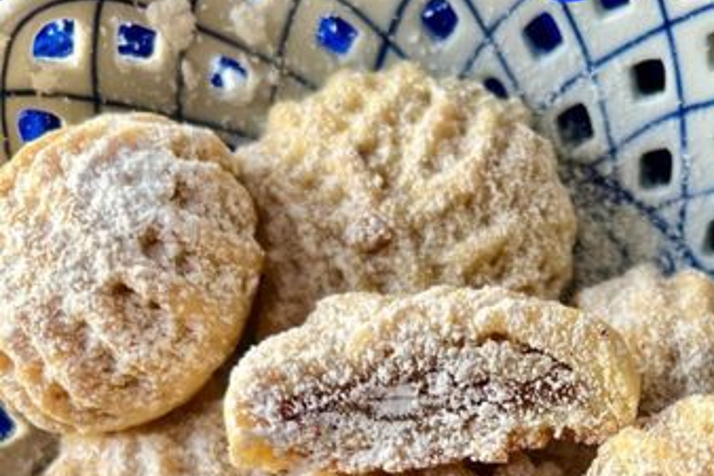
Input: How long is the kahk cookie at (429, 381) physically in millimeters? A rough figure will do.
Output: roughly 51 millimeters
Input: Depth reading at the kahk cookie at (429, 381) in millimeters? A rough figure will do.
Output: roughly 280 millimeters
